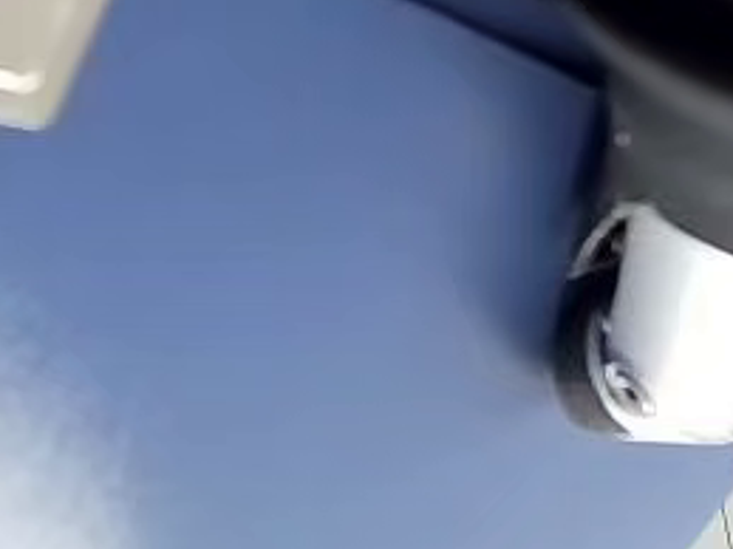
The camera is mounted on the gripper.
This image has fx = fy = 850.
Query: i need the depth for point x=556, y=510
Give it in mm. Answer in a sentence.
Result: Looking through the camera, point x=556, y=510 is about 135mm away.
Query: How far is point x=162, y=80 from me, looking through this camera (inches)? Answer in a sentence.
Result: Point x=162, y=80 sits 3in from the camera.
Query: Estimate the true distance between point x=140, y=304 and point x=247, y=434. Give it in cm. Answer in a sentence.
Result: Point x=140, y=304 and point x=247, y=434 sit about 2cm from each other.
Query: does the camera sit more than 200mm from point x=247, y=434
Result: No.
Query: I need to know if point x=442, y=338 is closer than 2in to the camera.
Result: No.
